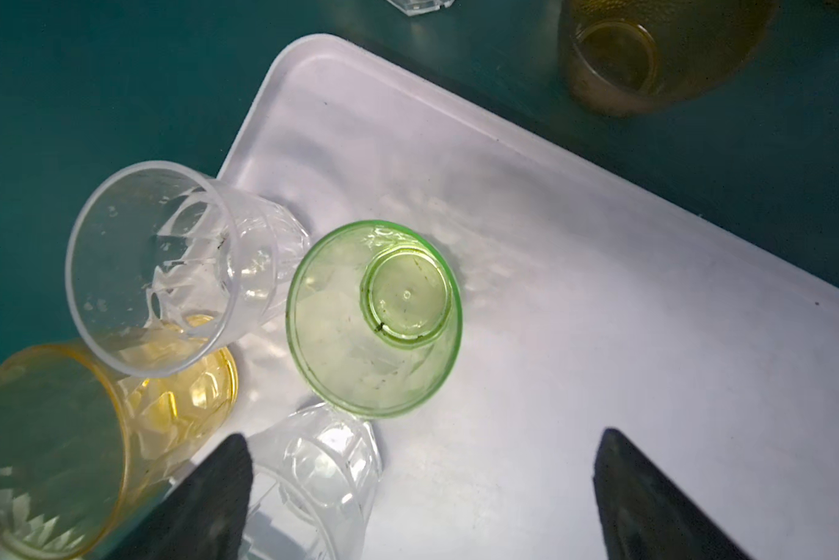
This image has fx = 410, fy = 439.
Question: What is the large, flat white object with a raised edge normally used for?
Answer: It is used for carrying or holding several items together.

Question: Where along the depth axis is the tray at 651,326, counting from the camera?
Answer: Approx. 218 mm.

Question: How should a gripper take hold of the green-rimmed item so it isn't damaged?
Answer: Grip it gently by its sides without squeezing hard, and keep it upright.

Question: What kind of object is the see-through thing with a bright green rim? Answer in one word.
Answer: Cup

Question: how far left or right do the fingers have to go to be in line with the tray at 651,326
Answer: Right by 125 mm.

